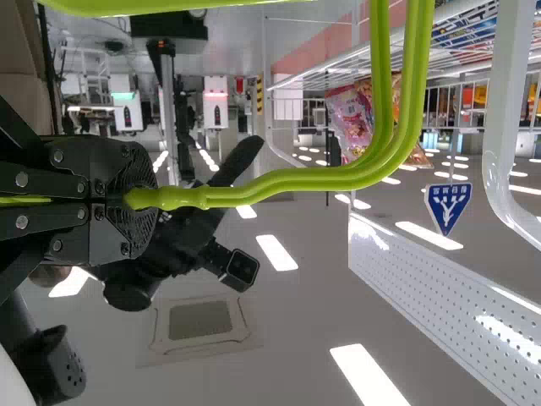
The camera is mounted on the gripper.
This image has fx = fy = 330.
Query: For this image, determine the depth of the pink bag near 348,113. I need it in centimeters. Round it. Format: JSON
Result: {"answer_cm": 80}
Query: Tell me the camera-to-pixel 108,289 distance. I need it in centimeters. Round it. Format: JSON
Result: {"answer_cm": 50}
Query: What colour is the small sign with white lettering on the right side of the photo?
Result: The sign is blue.
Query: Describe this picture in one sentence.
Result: An upside-down view of a brightly lit, shop-like interior shows curved lime-green bars and black equipment in front of white racks with colourful packages.
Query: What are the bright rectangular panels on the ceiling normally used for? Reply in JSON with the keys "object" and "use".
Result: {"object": "ceiling light panels", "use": "lighting the room"}
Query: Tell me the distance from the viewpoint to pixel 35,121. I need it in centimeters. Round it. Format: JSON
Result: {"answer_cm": 140}
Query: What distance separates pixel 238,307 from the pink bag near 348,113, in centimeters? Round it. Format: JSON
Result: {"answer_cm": 257}
